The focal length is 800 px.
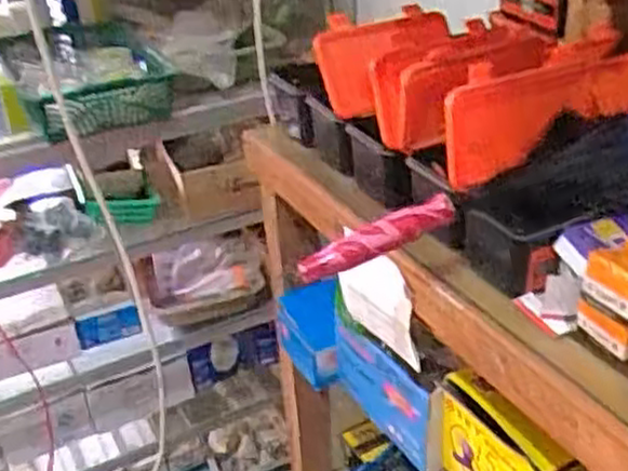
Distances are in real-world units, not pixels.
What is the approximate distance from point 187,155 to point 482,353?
0.927 metres

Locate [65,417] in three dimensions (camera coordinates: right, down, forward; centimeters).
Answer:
(-46.9, 35.3, 155.5)

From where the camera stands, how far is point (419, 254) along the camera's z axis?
2.155 ft

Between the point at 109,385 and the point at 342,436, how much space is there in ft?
1.924

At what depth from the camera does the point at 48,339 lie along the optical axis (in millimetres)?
1480

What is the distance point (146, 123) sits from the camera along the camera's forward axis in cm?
127.9

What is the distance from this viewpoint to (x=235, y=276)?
4.852 ft

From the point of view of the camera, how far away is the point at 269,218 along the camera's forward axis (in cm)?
147.1

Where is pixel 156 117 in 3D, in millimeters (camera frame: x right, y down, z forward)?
(-230, -170, 1264)

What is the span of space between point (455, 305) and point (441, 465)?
0.255 meters

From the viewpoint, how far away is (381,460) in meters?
1.070

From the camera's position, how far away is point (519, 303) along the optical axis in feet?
1.934

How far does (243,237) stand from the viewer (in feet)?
5.009

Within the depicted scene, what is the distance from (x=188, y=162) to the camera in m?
1.437

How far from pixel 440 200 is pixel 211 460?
130.7 centimetres

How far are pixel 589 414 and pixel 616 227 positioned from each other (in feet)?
0.534

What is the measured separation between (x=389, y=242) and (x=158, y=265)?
107.5 centimetres

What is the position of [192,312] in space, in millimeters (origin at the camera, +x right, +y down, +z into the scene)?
(-217, 147, 1495)
